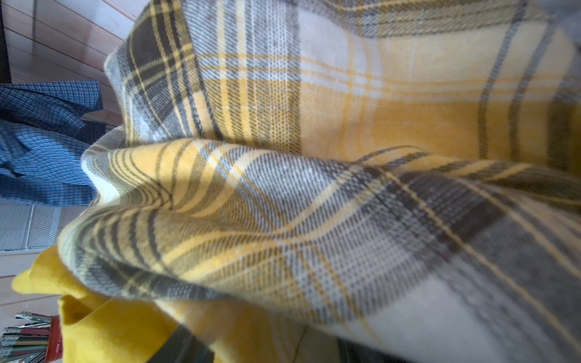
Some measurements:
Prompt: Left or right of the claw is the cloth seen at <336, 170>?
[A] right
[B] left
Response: A

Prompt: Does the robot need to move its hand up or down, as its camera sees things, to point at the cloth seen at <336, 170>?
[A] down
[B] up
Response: B

